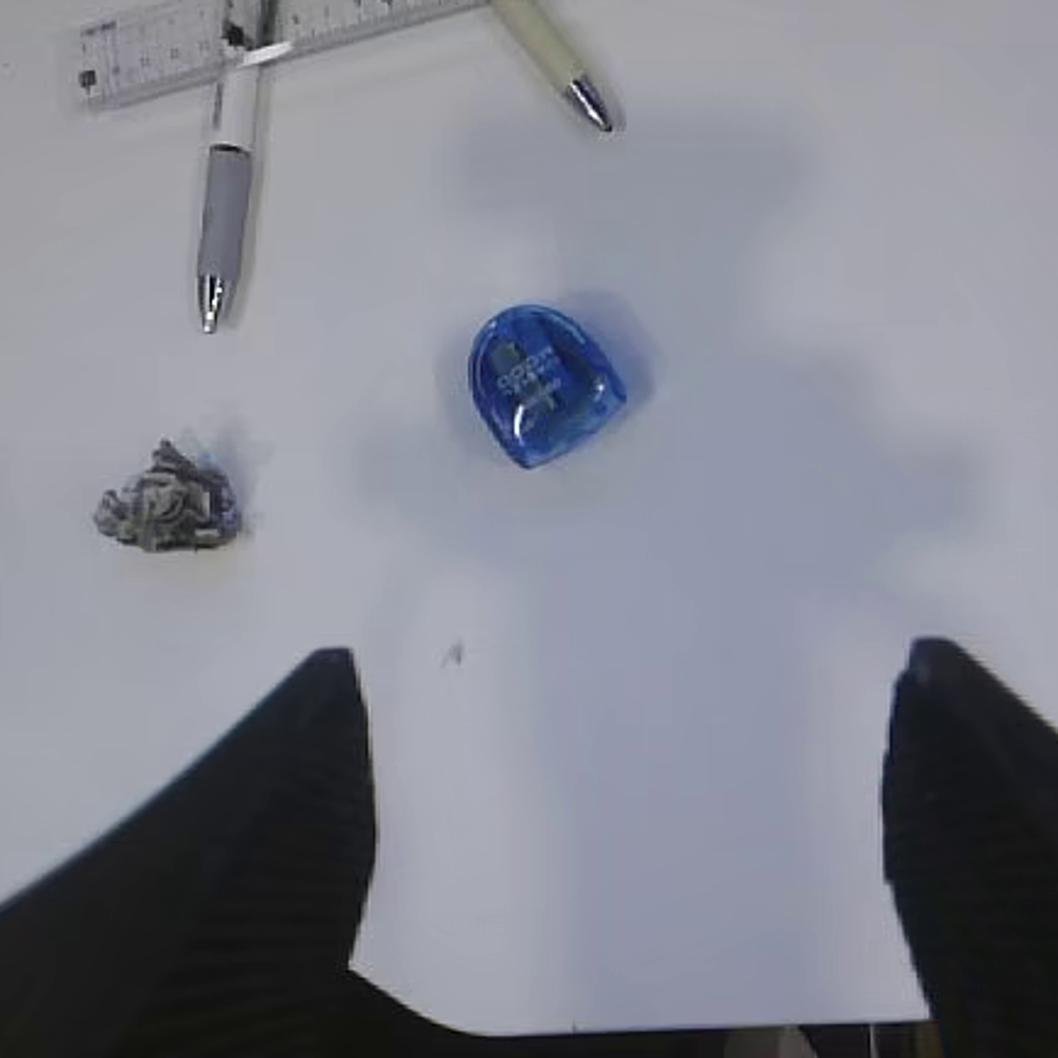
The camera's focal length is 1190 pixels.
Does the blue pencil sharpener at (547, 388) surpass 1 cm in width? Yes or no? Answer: Yes.
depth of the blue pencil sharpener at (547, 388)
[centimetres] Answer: 32 cm.
